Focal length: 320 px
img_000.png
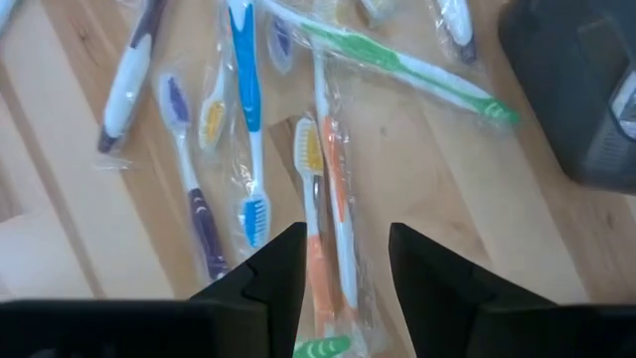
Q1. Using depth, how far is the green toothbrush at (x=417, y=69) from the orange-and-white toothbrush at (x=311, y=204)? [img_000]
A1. Somewhere around 9.5 centimeters.

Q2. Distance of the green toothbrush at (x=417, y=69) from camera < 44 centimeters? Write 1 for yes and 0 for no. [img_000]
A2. 1

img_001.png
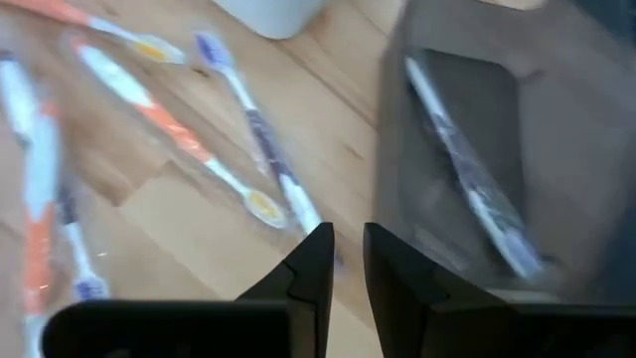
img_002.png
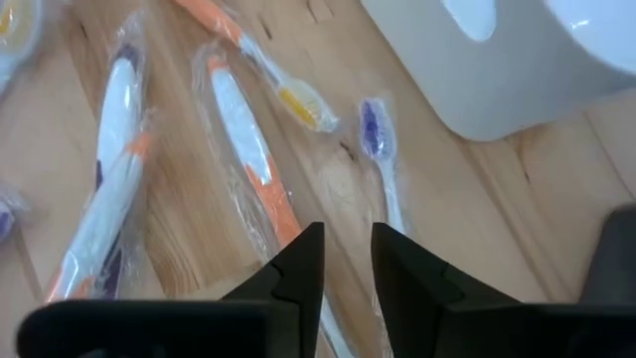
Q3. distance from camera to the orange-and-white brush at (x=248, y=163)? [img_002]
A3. The camera is 14.7 centimeters from the orange-and-white brush at (x=248, y=163).

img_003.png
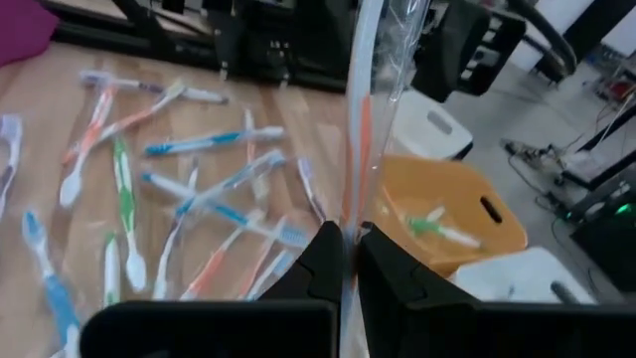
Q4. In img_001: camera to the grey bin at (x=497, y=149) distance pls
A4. 24.8 centimeters.

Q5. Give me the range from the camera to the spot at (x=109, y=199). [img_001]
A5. Roughly 19.5 centimeters from the viewpoint.

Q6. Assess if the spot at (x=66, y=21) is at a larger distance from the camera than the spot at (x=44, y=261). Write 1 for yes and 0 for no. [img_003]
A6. 1

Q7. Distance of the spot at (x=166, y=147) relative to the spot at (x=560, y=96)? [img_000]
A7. Best guess: 23.0 centimeters.

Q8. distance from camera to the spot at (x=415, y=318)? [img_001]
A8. It's 6.3 centimeters away.

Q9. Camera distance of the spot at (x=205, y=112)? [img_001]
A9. The depth is 21.8 centimeters.

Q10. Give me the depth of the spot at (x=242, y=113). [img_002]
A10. I'd say 15.0 centimeters.

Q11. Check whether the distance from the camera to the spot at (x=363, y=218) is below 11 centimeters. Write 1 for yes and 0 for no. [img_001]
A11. 0

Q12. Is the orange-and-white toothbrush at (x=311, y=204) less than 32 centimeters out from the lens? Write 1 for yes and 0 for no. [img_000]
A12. 1

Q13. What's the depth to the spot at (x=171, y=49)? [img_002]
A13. The camera is 15.9 centimeters from the spot at (x=171, y=49).

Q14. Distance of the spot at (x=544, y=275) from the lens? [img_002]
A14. Somewhere near 15.4 centimeters.

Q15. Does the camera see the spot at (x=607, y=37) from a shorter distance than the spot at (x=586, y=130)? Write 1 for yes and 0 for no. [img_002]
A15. 1

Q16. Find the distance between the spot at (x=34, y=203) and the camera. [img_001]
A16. 17.8 centimeters.

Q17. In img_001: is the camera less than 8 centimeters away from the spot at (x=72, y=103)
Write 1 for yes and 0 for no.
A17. 0

